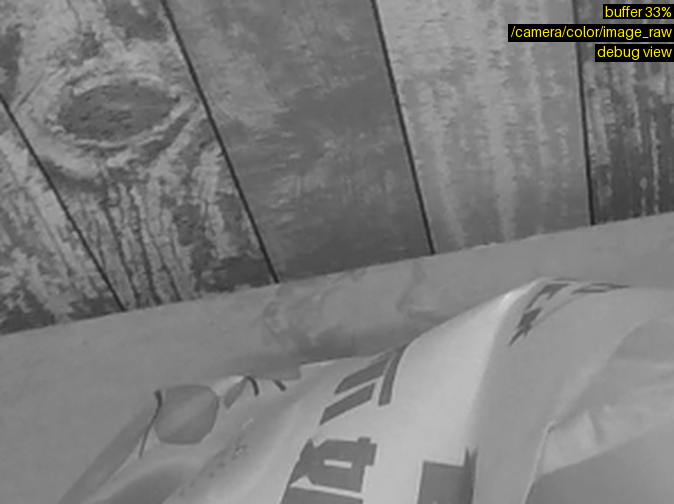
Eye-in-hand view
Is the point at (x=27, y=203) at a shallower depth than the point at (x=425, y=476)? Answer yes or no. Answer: no
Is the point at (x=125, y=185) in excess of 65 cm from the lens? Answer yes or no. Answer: no
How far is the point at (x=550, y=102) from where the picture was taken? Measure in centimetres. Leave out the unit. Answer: 45.8
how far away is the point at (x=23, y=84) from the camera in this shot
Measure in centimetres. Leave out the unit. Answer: 46.6
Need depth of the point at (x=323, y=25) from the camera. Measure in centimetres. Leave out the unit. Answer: 44.1
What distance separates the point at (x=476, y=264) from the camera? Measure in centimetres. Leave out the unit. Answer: 48.3
